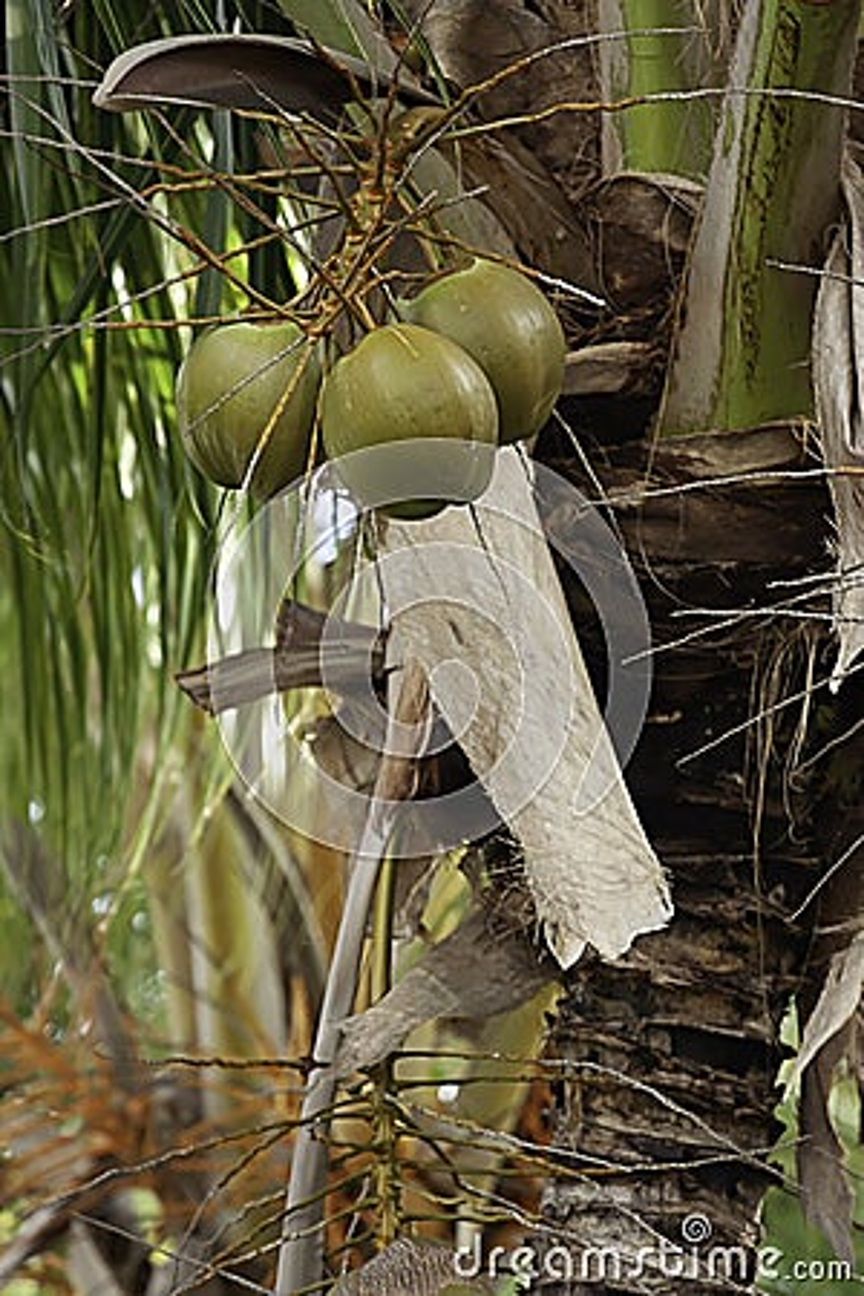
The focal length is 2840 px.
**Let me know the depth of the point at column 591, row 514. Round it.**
13 ft.

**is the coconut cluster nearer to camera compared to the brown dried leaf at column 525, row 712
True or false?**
True.

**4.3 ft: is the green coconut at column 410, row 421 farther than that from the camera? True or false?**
True.

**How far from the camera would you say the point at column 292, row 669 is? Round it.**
14 ft.

